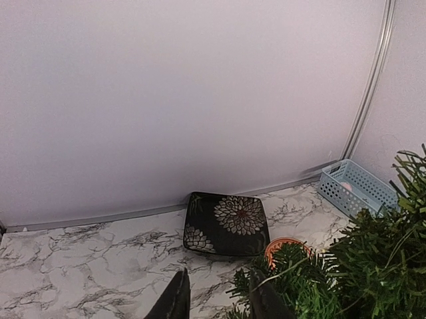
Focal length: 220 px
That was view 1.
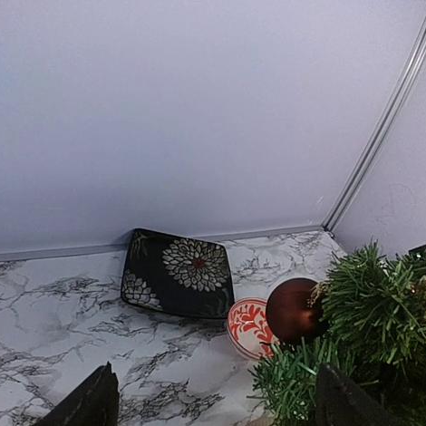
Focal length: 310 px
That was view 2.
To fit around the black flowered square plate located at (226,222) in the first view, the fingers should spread 19.8 cm.
